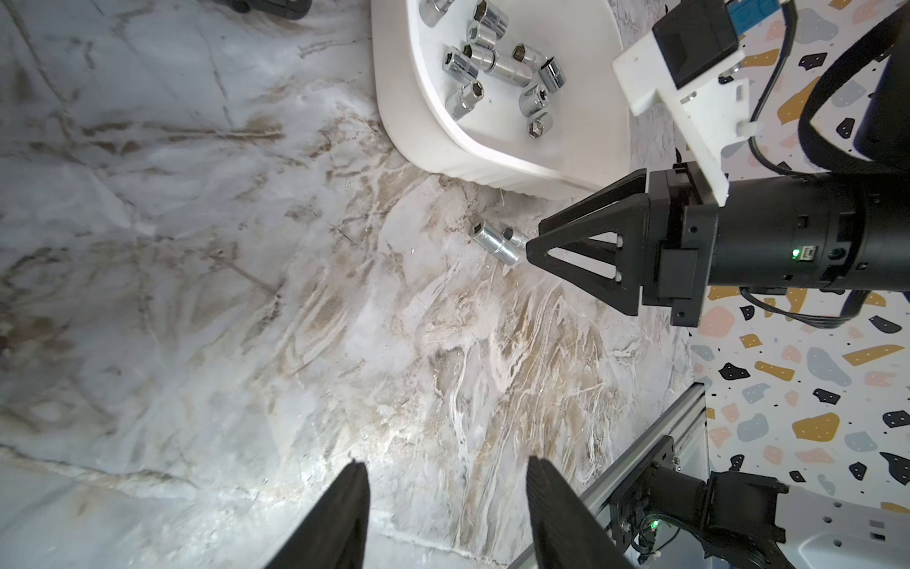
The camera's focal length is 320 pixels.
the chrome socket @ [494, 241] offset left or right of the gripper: right by 4 cm
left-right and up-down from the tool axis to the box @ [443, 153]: left by 0 cm and up by 7 cm
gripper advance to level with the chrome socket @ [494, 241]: 19 cm
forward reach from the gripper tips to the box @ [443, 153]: 14 cm
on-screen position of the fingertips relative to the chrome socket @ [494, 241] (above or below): below
